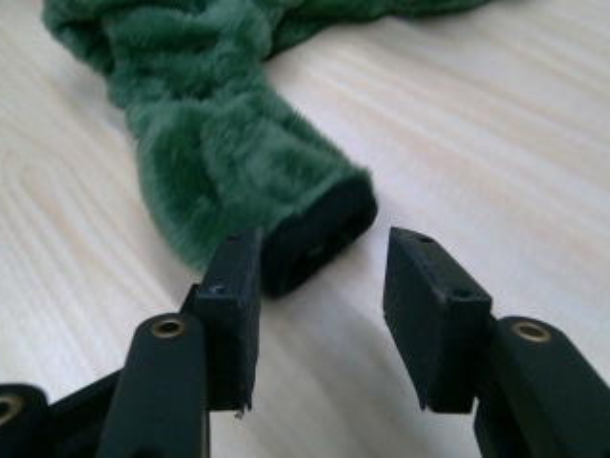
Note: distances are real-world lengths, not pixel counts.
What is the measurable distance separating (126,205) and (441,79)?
0.446ft

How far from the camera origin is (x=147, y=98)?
16.0 centimetres

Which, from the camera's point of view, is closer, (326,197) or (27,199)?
(326,197)

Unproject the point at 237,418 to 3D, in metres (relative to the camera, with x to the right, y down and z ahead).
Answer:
(-0.019, 0.054, 0.116)

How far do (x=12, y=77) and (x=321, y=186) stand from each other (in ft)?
0.589

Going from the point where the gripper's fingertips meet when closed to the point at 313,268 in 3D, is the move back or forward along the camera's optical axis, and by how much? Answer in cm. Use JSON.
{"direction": "forward", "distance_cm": 2.1}

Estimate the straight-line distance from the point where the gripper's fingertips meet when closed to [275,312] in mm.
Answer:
29

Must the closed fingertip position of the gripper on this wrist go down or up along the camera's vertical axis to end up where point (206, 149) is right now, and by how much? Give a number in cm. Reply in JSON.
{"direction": "up", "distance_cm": 3.2}

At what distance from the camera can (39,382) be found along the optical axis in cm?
12.4

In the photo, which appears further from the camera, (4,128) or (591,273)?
(4,128)

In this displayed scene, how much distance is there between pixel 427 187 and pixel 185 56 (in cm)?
10.8

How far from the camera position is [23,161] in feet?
0.551

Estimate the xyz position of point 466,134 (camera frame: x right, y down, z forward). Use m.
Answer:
(0.061, -0.036, 0.159)

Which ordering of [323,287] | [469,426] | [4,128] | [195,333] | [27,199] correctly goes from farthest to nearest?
[4,128], [27,199], [323,287], [469,426], [195,333]

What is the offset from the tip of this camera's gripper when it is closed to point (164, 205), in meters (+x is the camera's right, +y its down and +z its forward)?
(-0.044, -0.013, 0.006)

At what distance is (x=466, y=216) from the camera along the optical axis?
0.470 ft

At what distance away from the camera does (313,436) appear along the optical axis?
0.113 m

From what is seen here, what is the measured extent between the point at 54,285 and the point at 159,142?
0.211 ft

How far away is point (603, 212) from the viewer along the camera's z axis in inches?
5.53

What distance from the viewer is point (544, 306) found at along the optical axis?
0.417 ft

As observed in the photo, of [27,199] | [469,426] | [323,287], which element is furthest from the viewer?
[27,199]

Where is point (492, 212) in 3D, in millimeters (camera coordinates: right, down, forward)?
(63, -6, 143)

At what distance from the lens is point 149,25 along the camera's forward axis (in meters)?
0.161

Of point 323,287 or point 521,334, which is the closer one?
point 521,334

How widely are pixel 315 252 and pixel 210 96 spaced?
7.8 centimetres

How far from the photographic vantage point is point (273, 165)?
0.124 metres
